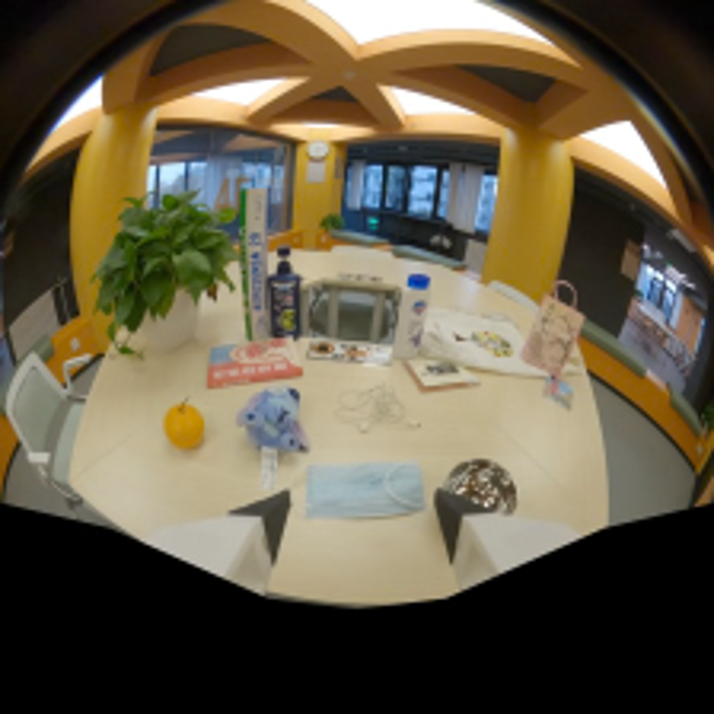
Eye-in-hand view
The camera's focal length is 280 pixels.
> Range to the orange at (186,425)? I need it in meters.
0.367 m or so.
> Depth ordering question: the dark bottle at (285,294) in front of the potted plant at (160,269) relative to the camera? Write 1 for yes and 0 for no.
0
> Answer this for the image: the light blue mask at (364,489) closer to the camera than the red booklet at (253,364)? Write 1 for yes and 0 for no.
1
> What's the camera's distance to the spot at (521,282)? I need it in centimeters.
I'd estimate 254.2 cm.
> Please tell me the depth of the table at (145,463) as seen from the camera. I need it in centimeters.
Around 33.7 cm.
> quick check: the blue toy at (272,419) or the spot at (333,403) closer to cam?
That's the blue toy at (272,419).
